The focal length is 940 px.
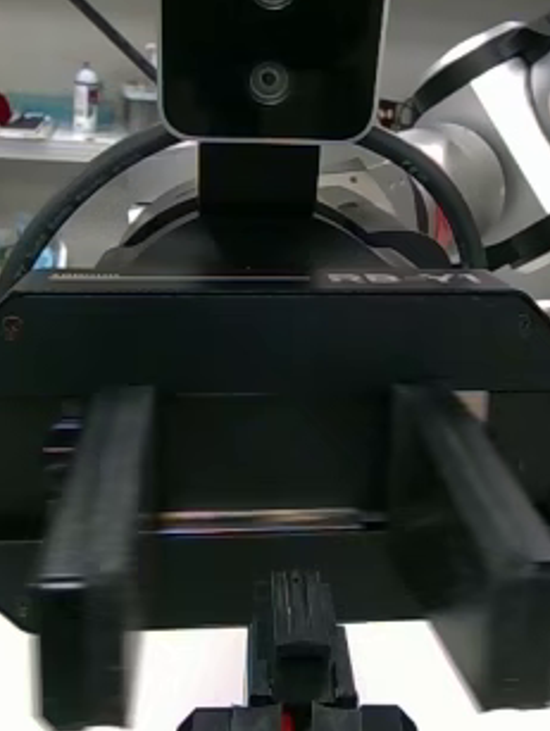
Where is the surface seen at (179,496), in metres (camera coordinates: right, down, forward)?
(-0.018, 0.025, 0.180)

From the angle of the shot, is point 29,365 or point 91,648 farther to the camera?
point 29,365

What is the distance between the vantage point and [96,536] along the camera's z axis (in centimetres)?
12.3

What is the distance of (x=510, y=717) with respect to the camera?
716 mm

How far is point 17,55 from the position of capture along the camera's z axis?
9.303 ft

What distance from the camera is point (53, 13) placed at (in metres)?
2.810

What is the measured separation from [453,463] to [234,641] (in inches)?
26.03

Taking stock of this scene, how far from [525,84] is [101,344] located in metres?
0.357

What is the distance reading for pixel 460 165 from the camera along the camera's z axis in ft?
1.446

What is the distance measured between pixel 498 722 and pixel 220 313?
63.5 cm

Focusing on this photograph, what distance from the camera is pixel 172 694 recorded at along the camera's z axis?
2.349 ft

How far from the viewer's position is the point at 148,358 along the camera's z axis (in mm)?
171

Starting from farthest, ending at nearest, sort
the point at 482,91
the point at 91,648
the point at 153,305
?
the point at 482,91
the point at 153,305
the point at 91,648

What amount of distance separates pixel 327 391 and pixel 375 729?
0.252ft

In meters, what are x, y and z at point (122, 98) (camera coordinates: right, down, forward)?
(-0.470, -0.828, 2.874)

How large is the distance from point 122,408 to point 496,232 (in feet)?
1.117

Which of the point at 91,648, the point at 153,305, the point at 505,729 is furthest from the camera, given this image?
the point at 505,729

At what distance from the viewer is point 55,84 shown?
2890 mm

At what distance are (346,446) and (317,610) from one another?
57 millimetres

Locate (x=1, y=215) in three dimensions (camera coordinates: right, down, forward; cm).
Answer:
(-82.8, -45.8, 285.1)

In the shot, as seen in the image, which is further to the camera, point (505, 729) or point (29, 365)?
point (505, 729)

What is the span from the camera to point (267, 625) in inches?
4.91

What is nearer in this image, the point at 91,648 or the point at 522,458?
the point at 91,648
